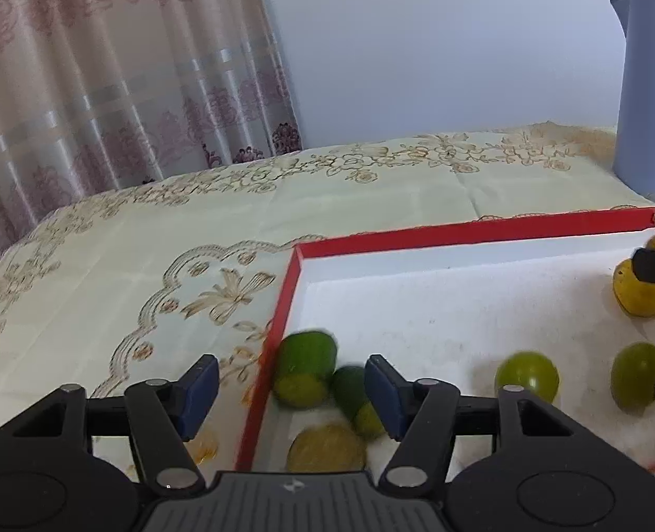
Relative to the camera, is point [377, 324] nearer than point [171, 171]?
Yes

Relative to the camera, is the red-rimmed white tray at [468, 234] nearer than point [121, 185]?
Yes

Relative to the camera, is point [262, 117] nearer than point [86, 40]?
No

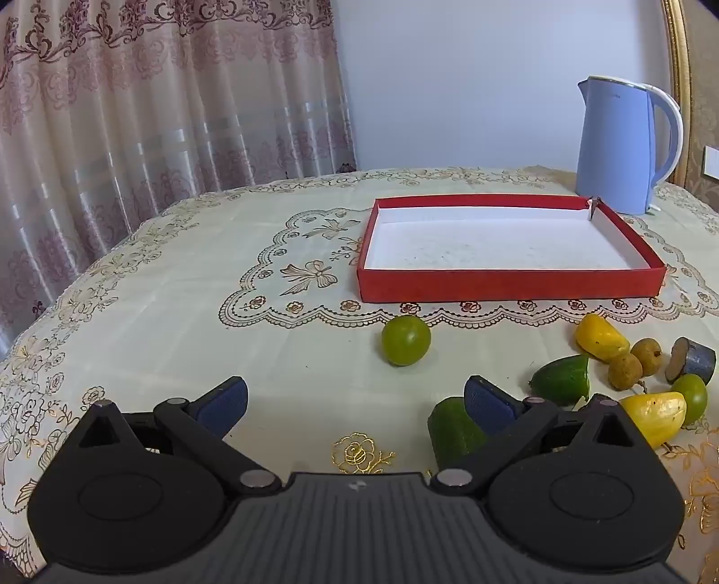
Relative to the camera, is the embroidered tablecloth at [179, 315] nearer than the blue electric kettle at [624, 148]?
Yes

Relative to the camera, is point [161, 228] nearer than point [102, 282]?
No

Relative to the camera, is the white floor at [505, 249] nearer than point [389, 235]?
Yes

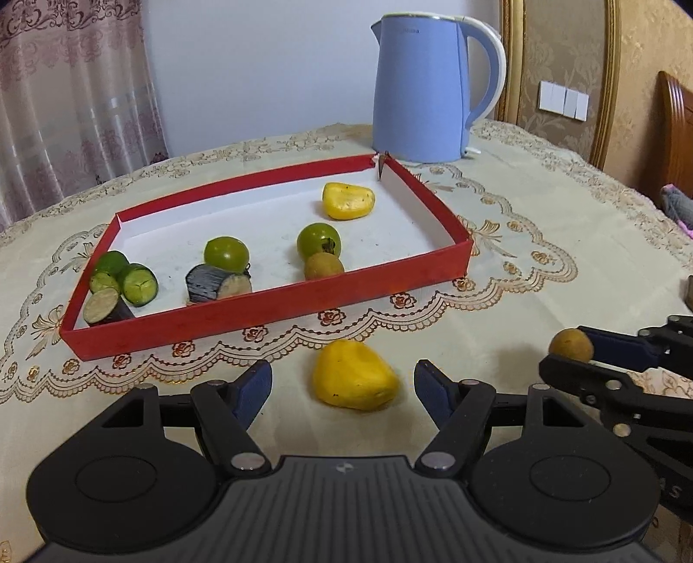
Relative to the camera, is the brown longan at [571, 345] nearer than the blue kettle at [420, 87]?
Yes

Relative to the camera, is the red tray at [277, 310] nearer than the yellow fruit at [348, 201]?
Yes

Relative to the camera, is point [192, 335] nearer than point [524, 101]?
Yes

